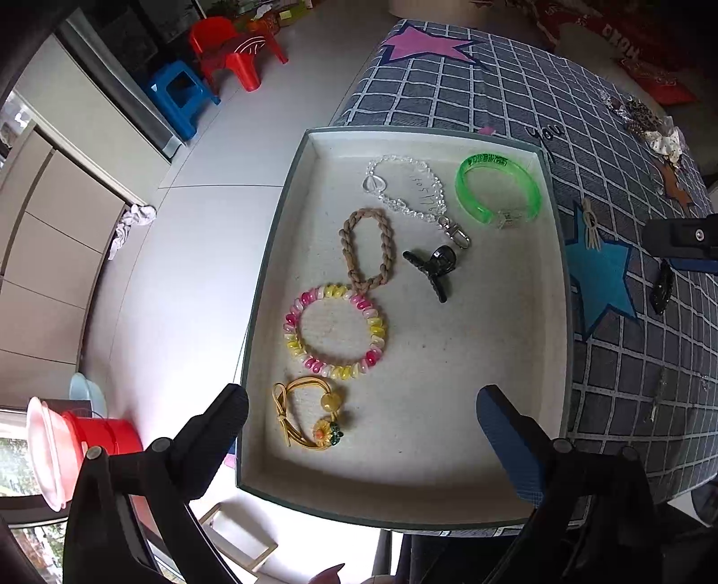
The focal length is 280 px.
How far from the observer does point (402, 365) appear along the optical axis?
180mm

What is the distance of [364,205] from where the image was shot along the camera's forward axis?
212mm

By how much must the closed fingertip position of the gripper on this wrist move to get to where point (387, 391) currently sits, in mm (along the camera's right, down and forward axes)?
(17, 21, 47)

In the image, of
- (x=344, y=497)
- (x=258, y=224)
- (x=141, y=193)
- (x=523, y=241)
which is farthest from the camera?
(x=141, y=193)

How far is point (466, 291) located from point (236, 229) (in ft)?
3.016

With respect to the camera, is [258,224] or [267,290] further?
[258,224]

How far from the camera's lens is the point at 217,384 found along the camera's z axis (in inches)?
30.60

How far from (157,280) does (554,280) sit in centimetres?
121.1

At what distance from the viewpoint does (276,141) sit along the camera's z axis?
0.976 metres

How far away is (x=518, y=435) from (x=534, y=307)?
0.461 ft

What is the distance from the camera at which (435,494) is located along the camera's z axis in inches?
6.13

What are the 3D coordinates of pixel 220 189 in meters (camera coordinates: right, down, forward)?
(-0.577, -0.478, 0.950)

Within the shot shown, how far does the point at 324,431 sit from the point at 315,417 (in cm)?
1.4

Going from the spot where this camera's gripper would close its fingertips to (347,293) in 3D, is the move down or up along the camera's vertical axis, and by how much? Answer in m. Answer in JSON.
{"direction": "up", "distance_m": 0.044}

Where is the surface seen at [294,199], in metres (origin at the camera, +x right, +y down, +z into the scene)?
(-0.054, -0.085, 0.203)

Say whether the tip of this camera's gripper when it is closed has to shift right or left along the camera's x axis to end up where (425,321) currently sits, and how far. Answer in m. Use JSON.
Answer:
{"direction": "right", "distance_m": 0.043}

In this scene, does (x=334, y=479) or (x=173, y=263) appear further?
(x=173, y=263)

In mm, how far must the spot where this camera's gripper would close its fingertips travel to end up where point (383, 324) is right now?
63

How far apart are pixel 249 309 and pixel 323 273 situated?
0.697 m

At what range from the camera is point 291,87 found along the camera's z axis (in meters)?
1.076

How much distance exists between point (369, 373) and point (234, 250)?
2.810 ft

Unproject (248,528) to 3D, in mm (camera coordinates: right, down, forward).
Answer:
(-388, 751, 661)

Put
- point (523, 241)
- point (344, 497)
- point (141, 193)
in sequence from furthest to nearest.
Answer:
point (141, 193) > point (523, 241) > point (344, 497)

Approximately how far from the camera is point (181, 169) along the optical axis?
1029 millimetres

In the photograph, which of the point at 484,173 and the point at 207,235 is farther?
the point at 207,235

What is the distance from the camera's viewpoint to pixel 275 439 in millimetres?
178

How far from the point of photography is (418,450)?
166 mm
